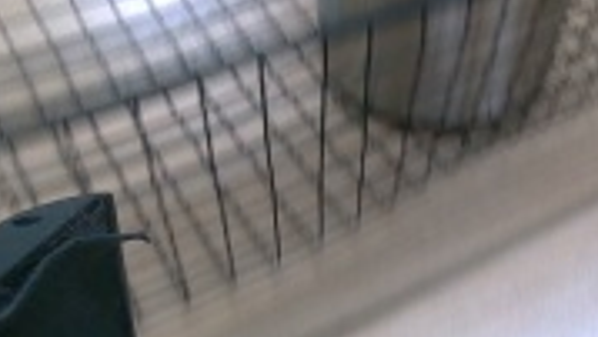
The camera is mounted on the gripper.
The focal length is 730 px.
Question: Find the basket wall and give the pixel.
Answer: (51, 85)

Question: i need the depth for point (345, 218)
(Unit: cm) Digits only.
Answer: 23.9

